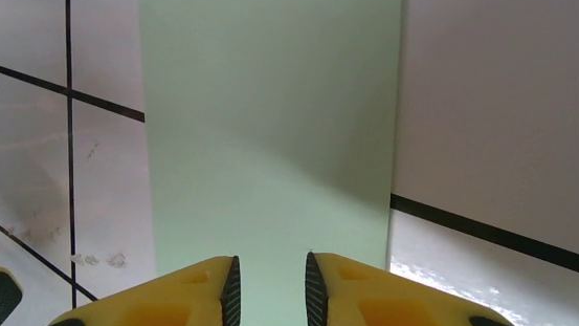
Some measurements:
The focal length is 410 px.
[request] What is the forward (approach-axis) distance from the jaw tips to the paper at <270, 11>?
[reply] ~0.054m
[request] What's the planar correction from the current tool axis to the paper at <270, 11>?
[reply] Left 0.001m, up 0.048m
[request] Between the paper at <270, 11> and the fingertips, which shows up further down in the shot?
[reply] The fingertips
